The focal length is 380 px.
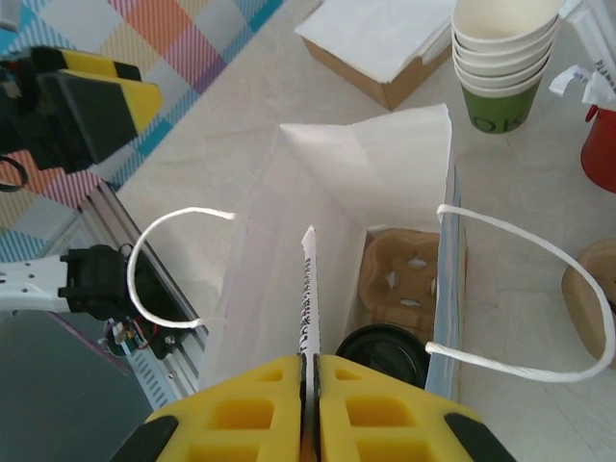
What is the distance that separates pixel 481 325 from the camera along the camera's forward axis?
40.4cm

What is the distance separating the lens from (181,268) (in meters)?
0.605

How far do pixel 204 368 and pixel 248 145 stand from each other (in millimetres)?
465

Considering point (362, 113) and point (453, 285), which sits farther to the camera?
point (362, 113)

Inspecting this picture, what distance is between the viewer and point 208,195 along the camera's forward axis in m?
0.634

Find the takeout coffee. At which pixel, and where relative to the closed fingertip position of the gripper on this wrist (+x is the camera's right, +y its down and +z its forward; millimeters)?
(385, 354), offset (67, 67, 221)

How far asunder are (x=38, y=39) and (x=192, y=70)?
263 millimetres

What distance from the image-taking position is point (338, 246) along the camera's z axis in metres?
0.380

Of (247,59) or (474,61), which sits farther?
(247,59)

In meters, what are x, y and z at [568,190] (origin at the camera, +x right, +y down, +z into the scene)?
(0.292, -0.047, 0.413)

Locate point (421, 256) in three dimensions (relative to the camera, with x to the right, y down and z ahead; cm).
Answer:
(13.7, 2.8, 43.9)

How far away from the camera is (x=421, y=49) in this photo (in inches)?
19.14

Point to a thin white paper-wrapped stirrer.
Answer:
[308, 289]

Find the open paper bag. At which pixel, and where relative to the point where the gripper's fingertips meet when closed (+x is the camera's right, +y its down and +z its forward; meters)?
(252,252), offset (-0.036, -0.021, 0.165)

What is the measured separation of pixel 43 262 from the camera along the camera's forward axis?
46.8 cm

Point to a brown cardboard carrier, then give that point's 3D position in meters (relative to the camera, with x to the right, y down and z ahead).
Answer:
[410, 272], at (0.127, 0.048, 0.448)

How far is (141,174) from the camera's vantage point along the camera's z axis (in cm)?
72.6

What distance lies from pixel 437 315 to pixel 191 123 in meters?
0.651

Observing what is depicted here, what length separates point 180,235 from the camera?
630mm

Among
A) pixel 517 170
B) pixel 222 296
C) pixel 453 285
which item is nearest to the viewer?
pixel 453 285

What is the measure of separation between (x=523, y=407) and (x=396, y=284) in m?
0.173
